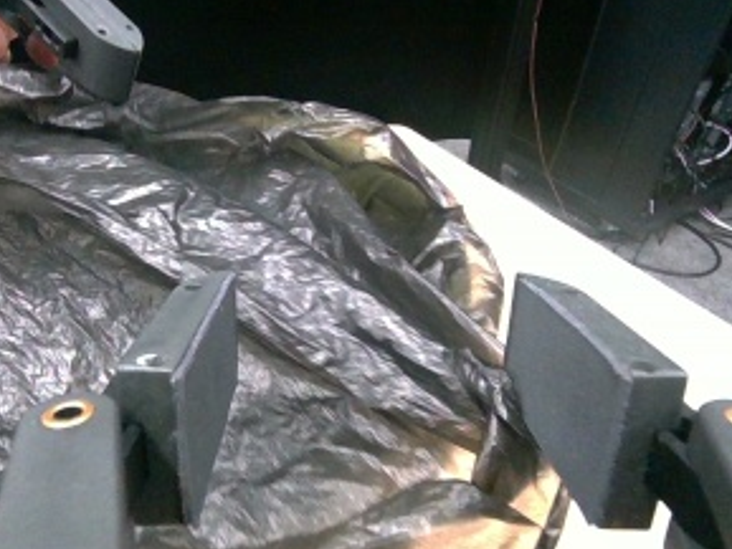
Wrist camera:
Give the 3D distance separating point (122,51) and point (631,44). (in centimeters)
The distance is about 148.2 cm.

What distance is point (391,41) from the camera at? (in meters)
I'd say 1.310 m.

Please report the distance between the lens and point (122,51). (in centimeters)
Maybe 17.8 cm.

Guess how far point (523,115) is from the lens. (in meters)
About 1.607 m from the camera.

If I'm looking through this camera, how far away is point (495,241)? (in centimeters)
About 53.8 cm from the camera.

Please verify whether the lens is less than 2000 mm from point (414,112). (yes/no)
yes

